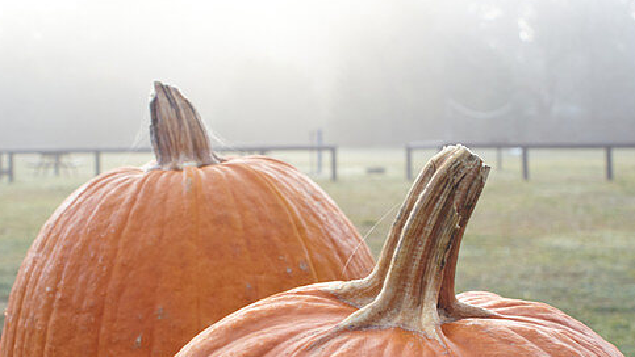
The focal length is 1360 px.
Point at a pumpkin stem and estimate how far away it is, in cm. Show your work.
Pixel: (423, 251)
Edge pixels: (388, 327), (468, 150)
Apparent size = √((468 - 388)² + (327 - 150)²) = 194 px
Actual size ≈ 9.7 cm
Distance = focal length · actual size / apparent size = 1360 · 9.7 / 194 = 68.0 cm
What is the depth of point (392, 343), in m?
0.680
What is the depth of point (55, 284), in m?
0.947
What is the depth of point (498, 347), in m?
0.682
